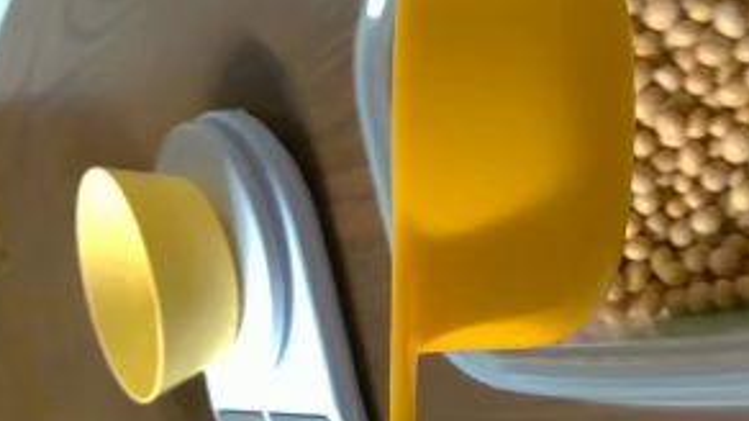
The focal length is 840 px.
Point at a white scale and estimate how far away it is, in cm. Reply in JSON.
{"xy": [286, 404], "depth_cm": 42.5}
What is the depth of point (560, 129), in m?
0.099
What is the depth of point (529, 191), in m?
0.098
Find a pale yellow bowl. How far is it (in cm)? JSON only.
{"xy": [155, 252], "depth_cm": 36.9}
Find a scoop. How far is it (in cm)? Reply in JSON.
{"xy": [514, 29], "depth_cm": 9.9}
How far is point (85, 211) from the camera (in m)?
0.443
